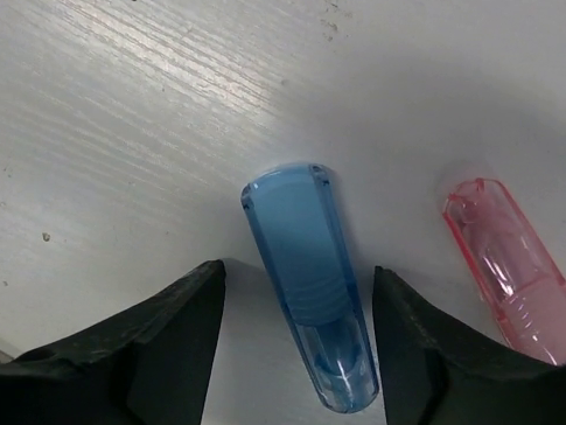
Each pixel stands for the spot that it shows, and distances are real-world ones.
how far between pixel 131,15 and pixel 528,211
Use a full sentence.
The direct distance between pixel 131,15 and pixel 528,211 works out to 13.5 cm.
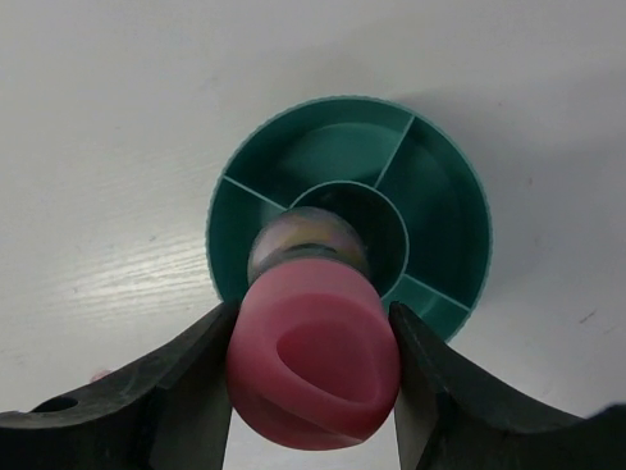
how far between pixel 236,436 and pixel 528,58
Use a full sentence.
The direct distance between pixel 236,436 and pixel 528,58 works out to 33.9 cm.
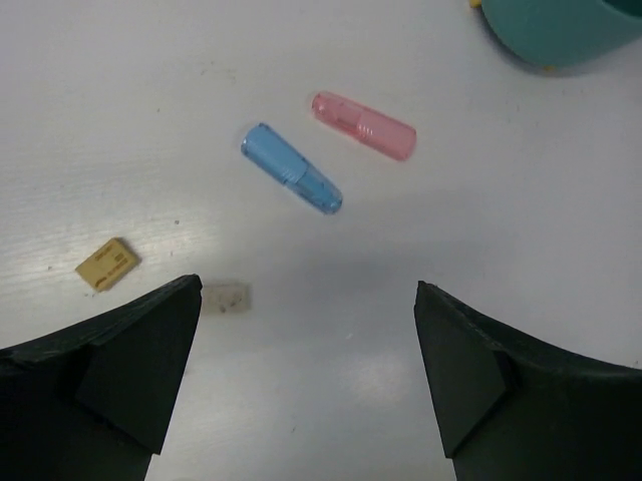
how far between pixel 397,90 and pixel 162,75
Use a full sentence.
The direct distance between pixel 397,90 and pixel 162,75 works out to 17.8 cm.
